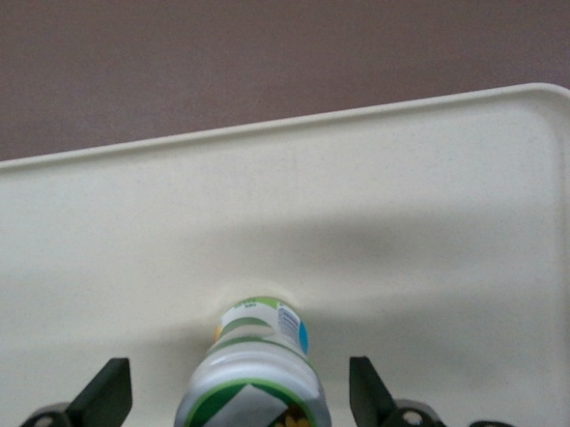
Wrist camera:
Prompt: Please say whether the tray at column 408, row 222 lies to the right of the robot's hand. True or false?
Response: true

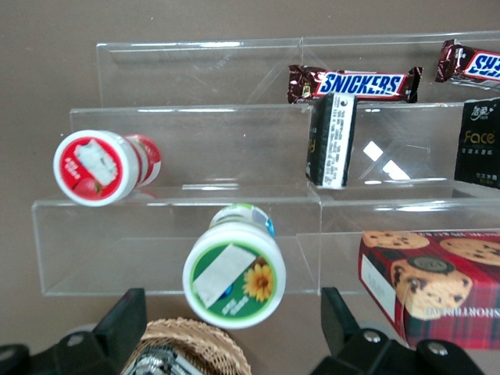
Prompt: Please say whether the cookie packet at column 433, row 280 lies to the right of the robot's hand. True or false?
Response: true

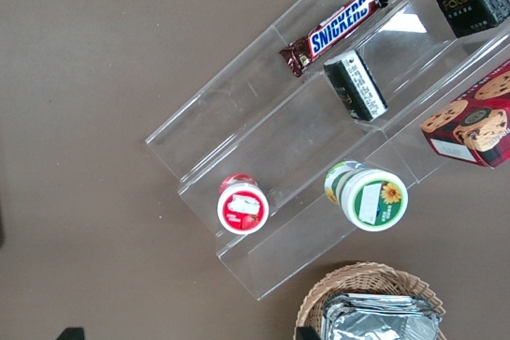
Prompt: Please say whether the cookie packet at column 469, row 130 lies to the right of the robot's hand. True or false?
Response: true

